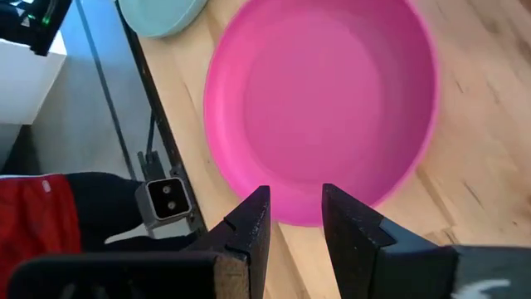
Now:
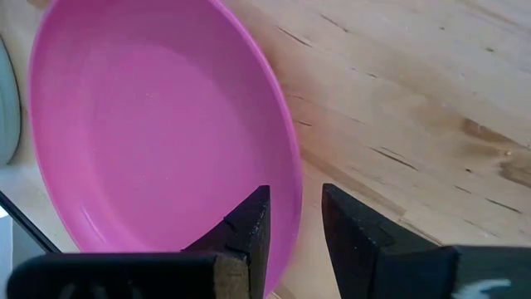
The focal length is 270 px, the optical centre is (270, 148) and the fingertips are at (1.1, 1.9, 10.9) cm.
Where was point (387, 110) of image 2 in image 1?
[488, 162]
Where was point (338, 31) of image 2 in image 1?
[491, 98]
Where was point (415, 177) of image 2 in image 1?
[475, 209]
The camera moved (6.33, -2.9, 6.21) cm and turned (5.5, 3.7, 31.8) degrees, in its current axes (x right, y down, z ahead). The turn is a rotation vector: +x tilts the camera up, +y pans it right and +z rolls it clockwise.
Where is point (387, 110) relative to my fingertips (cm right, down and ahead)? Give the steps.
In image 1: (488, 162)
Lens distortion: small
Corrected for the turn = (488, 162) rotated by (-5.5, -3.7, -31.8) degrees = (442, 79)
Shift in x = 442 − 387 = 55 px
Pixels from centre = 442 − 270 = 172 px
Depth = (focal length × move right − pixels from centre × move ahead) ÷ shift = (270 × 6.33 − 172 × 6.21) ÷ 55 = (1709.1 − 1068.12) ÷ 55 = 640.98 ÷ 55 = 11.7 cm
Right of the camera = (x − centre x) × depth ÷ focal length = (387 − 270) × 11.7 ÷ 270 = 5.1 cm
Down from the camera = (y − centre y) × depth ÷ focal length = (110 − 148) × 11.7 ÷ 270 = -1.6 cm
Offset = (right, down, depth) − fingertips = (5.1, -1.6, 11.7) − (1.1, 1.9, 10.9) = (4.0, -3.5, 0.8) cm
Between the fingers? no
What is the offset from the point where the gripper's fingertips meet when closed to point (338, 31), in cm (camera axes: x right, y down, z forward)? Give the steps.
In image 1: (491, 98)
Lens distortion: small
Corrected for the turn = (491, 98) rotated by (-5.5, -3.7, -31.8) degrees = (410, 29)
Shift in x = 410 − 338 = 72 px
Pixels from centre = 410 − 270 = 140 px
Depth = (focal length × move right − pixels from centre × move ahead) ÷ shift = (270 × 6.33 − 140 × 6.21) ÷ 72 = (1709.1 − 869.4) ÷ 72 = 839.7 ÷ 72 = 11.7 cm
Right of the camera = (x − centre x) × depth ÷ focal length = (338 − 270) × 11.7 ÷ 270 = 2.9 cm
Down from the camera = (y − centre y) × depth ÷ focal length = (31 − 148) × 11.7 ÷ 270 = -5.1 cm
Offset = (right, down, depth) − fingertips = (2.9, -5.1, 11.7) − (1.1, 1.9, 10.9) = (1.8, -7.0, 0.8) cm
Between the fingers? no
